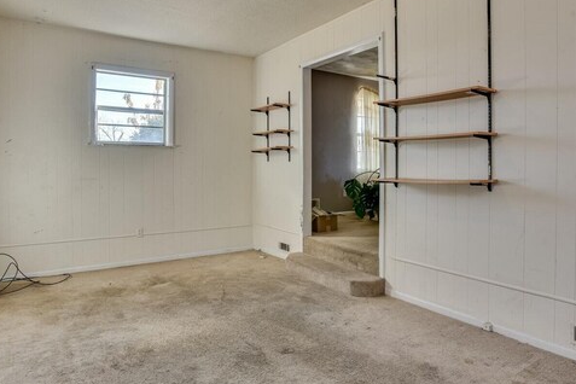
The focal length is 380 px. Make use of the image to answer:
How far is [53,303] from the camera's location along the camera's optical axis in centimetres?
325

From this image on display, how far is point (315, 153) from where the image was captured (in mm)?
6231

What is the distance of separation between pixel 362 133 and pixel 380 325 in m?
4.39

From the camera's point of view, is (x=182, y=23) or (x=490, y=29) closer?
(x=490, y=29)

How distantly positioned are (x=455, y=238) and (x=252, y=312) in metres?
1.70

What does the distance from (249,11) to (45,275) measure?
11.7 ft

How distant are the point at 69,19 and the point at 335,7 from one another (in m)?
2.77

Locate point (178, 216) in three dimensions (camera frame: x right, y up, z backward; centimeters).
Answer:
(-144, -32, -491)

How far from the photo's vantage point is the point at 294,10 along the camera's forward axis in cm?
377

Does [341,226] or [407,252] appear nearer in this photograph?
[407,252]

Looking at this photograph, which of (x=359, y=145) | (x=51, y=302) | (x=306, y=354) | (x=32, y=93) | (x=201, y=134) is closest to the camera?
(x=306, y=354)

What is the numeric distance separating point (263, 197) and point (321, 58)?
79.6 inches

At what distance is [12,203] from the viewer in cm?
384

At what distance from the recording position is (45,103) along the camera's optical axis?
3.97 metres

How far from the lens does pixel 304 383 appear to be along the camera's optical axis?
7.08ft

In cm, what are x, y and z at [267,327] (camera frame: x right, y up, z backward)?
(-16, -99, -287)

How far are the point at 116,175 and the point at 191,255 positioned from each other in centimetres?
142

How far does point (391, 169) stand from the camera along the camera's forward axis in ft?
11.7

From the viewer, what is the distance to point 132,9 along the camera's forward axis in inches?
140

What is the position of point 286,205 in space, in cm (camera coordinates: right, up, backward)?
(-3, -17, -493)

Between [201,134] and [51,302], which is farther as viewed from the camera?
[201,134]

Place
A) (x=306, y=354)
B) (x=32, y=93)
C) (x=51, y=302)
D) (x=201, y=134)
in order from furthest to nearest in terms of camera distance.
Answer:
(x=201, y=134)
(x=32, y=93)
(x=51, y=302)
(x=306, y=354)

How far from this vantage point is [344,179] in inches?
259
